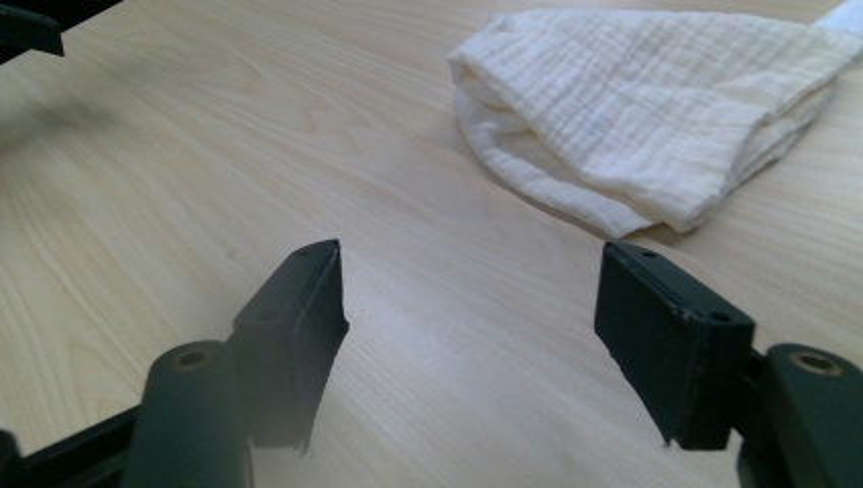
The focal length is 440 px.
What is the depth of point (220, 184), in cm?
25.9
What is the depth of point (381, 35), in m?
0.327
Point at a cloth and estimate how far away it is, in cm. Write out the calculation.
Location: (629, 112)
Edge pixels: (459, 122), (813, 120)
Size in pixels = √((813 − 459)² + (122 − 120)²) = 354 px
True size ≈ 16.6 cm
Distance = focal length × true size ÷ size in pixels = 440 × 16.6 ÷ 354 = 20.6 cm
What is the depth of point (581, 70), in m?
0.211
